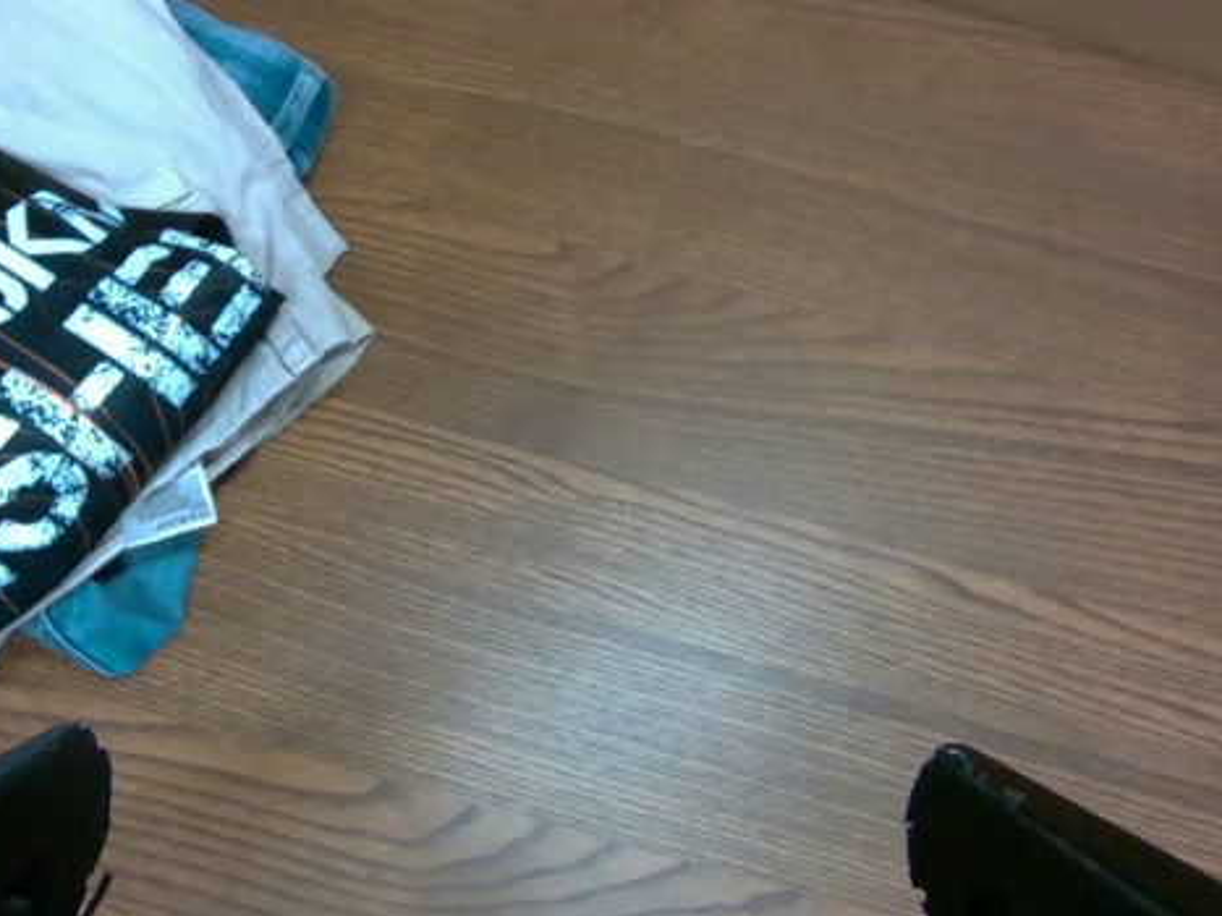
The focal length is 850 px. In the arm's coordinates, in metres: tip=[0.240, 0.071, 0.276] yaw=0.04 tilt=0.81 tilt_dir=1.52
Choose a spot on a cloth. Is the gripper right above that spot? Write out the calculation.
Cloth: pixel (79, 82)
Going straight down, the gripper lands at: (445, 781)
Error right in the image ≈ -0.164 m
Error up in the image ≈ 0.272 m
Image right, in the arm's axes = (cos(yaw), sin(yaw)) = (cos(0.04), sin(0.04)) = (0.999, 0.040)
Image up, in the arm's axes = (-sin(yaw), cos(yaw)) = (-0.040, 0.999)
Move = error right × image right + error up × image up = -0.164 × (0.999, 0.040) + 0.272 × (-0.040, 0.999) = (-0.175, 0.265) m
Target = tip + move = (0.240, 0.071) + (-0.175, 0.265) = (0.065, 0.336) m
Length of the move = √((-0.175)² + 0.265²) = 0.318 m
Lined up (within 0.02 m)? 0.318 ≥ 0.02, so no
